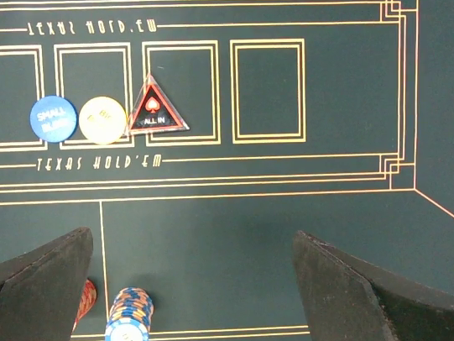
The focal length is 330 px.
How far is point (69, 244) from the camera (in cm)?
12.2
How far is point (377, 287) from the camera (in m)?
0.082
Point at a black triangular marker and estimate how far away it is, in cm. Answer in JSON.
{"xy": [153, 115], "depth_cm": 34.3}
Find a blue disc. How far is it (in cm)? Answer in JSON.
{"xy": [53, 116], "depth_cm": 34.2}
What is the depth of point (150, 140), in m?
0.349
